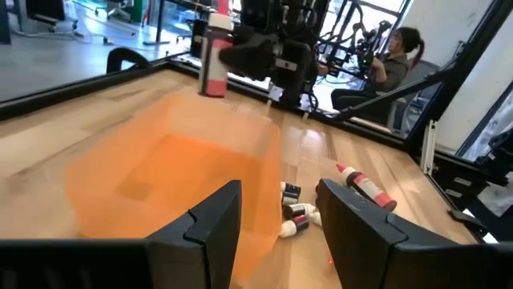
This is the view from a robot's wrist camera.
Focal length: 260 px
Is the bottle seen at (358,181) still farther away than 10 centimeters along the line the tool tip is pointing?
a) Yes
b) No
a
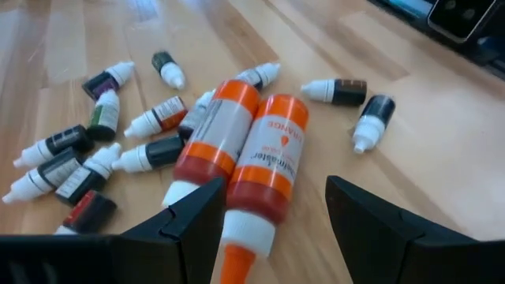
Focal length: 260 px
Is the food coloring bottle seen at (211,152) still farther away than 1.8 centimeters along the line the tool tip is pointing?
a) Yes
b) No
a
